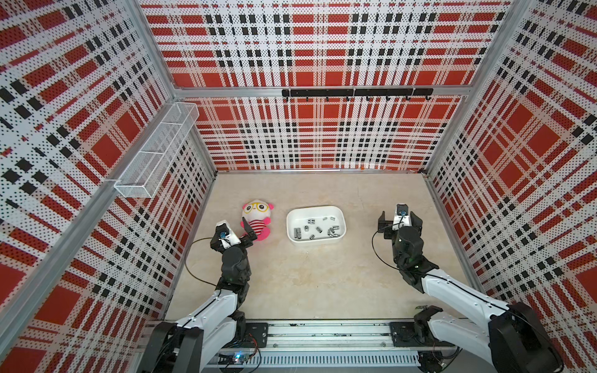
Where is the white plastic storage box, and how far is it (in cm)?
(305, 223), 102.8 cm
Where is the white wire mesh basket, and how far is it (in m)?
(142, 178), 0.695 m
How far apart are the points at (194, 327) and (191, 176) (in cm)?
79.4
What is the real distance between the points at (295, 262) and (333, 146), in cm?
61.0
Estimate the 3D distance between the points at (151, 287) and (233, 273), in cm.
41.2
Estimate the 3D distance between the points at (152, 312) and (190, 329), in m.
0.504
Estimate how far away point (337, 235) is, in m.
0.983
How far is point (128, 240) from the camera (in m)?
0.701
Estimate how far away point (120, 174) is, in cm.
64.0
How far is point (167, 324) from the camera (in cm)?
44.4
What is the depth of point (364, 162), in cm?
127.9
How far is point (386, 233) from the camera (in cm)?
77.1
